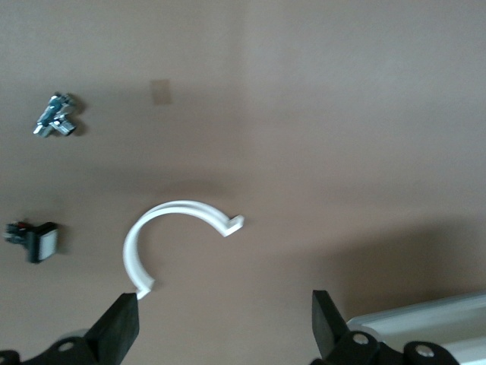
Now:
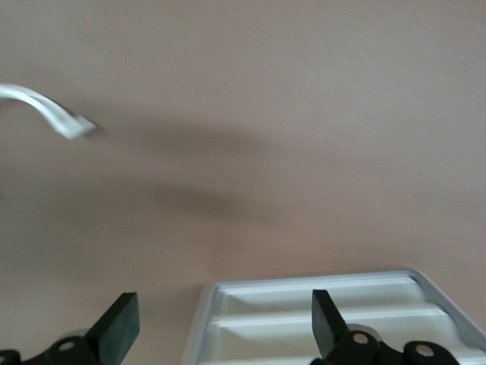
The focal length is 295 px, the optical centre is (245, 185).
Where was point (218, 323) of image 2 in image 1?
out of view
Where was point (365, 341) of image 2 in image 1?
on the gripper
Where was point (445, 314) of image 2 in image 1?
out of view
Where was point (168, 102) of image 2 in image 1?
[308, 191]
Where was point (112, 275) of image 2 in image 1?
[263, 330]
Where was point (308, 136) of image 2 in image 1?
[429, 198]
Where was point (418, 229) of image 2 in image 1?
out of view
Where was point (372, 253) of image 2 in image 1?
out of view
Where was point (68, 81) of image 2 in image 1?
[221, 189]
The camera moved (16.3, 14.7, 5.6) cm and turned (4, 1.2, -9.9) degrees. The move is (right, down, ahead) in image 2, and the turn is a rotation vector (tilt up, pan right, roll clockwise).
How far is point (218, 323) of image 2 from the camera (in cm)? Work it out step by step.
Same point in image 1: out of view, so can't triangulate
Depth ≈ 32.7 cm
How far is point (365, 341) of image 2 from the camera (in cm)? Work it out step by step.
Same point in image 1: it moves with the camera, so can't triangulate
Depth ≈ 10.1 cm
